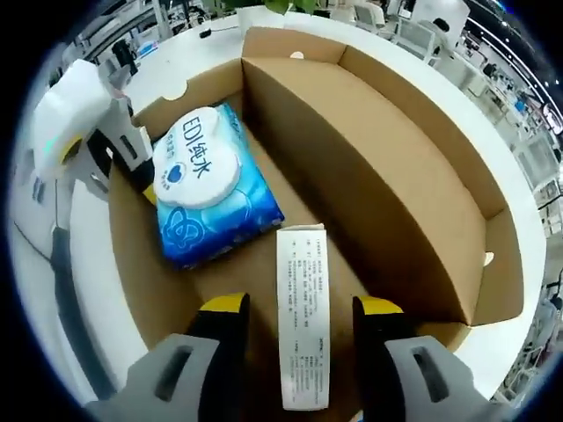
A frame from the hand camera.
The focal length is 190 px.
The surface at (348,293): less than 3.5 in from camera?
nope
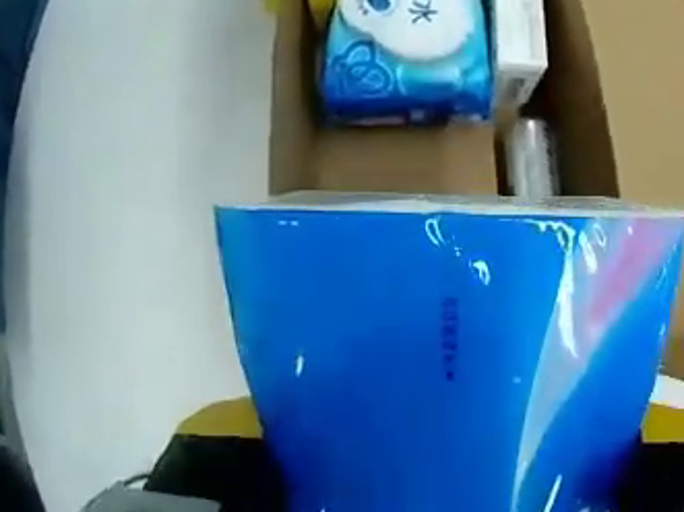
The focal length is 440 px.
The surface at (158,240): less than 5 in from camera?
nope
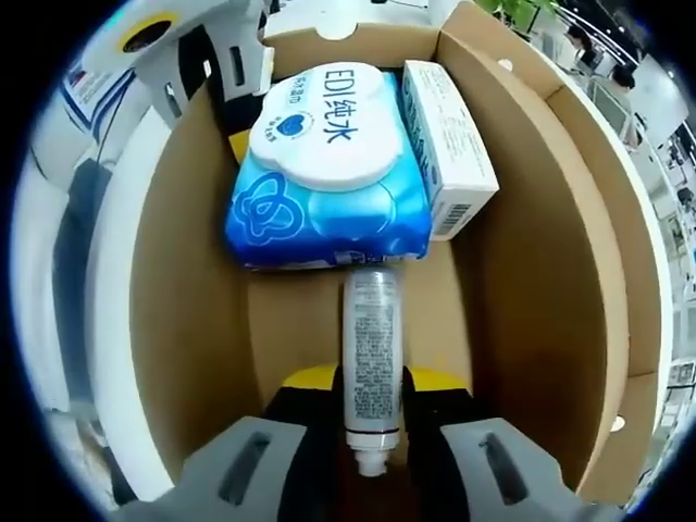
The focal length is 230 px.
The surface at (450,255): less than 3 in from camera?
nope
